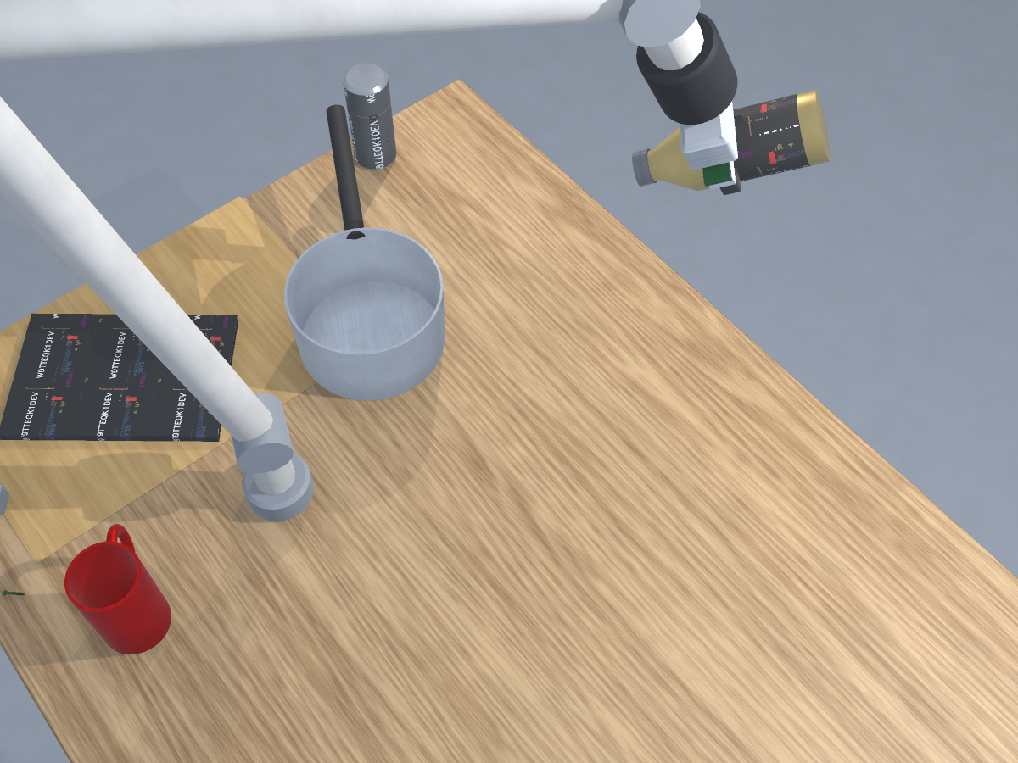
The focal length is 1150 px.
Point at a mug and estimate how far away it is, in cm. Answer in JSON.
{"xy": [110, 583], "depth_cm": 111.6}
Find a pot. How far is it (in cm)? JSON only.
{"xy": [365, 298], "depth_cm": 134.0}
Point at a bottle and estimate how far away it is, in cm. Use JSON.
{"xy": [757, 143], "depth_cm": 92.7}
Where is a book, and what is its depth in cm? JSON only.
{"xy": [105, 383], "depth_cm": 127.0}
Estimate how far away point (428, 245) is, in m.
1.390
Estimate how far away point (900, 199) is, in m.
2.391
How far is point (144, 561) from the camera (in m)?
1.168
